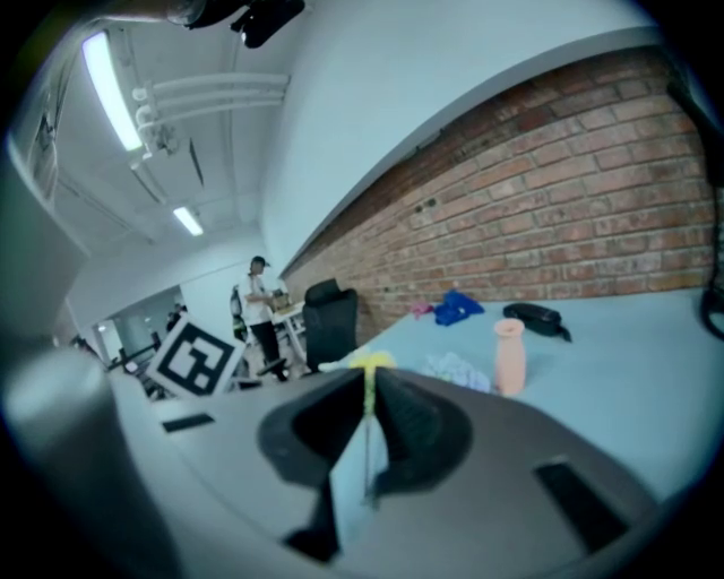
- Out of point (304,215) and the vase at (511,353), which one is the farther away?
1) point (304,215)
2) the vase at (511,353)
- 1
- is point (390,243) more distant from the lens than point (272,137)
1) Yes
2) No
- 2
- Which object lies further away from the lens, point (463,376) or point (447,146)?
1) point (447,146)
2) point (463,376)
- 1
